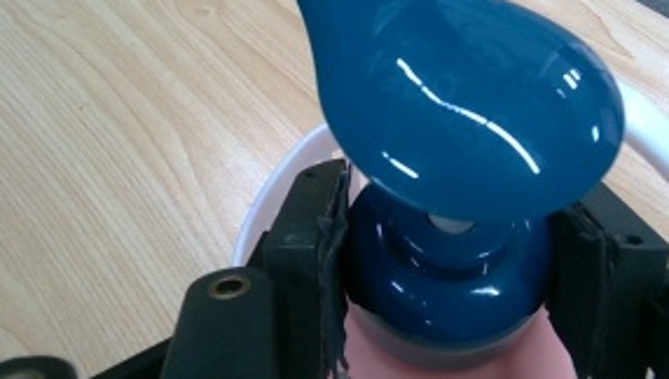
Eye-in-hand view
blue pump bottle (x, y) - (452, 125)
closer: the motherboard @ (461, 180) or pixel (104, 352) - Motherboard not visible
